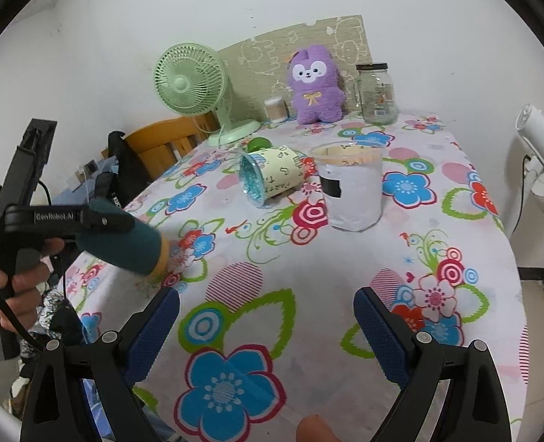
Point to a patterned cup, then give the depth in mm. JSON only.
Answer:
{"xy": [271, 180], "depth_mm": 274}

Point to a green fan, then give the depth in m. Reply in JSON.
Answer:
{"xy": [193, 84], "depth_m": 0.473}

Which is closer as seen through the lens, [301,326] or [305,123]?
[301,326]

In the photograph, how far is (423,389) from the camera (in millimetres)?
41

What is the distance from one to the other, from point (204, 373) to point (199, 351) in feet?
0.07

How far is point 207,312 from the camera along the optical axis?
0.19 m

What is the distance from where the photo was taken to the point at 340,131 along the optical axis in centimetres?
45.5

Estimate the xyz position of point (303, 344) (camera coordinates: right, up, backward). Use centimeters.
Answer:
(2.3, -9.0, -14.9)

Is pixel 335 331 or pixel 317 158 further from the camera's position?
pixel 317 158

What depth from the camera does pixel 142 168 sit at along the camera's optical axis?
103.7cm

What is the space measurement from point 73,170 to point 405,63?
1709 mm

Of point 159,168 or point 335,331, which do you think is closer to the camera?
point 335,331

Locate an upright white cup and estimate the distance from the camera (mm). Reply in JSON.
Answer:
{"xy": [352, 191], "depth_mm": 194}

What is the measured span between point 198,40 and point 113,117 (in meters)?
0.73

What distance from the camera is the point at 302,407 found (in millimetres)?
111

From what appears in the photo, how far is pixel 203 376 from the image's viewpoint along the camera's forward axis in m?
0.14

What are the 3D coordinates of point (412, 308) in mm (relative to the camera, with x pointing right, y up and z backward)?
(107, -66, -140)

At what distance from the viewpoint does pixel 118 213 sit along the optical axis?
18.4 centimetres

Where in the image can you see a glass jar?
(375,91)

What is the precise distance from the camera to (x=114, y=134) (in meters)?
0.91

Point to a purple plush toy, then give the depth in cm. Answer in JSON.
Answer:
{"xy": [315, 84], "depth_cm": 47.5}

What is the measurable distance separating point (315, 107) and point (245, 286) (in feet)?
1.54
